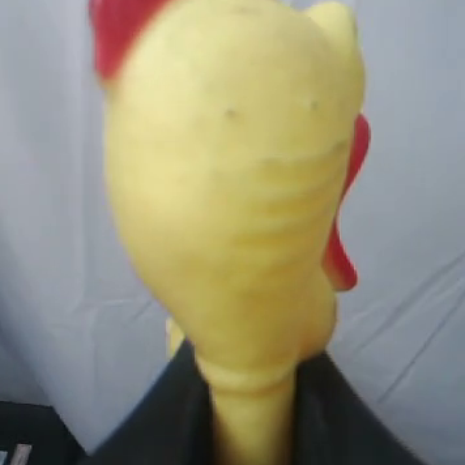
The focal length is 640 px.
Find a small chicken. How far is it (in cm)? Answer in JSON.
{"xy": [238, 135], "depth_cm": 8.4}
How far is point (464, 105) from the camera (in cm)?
37.8
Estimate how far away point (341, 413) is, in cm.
8.7
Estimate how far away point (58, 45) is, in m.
0.374
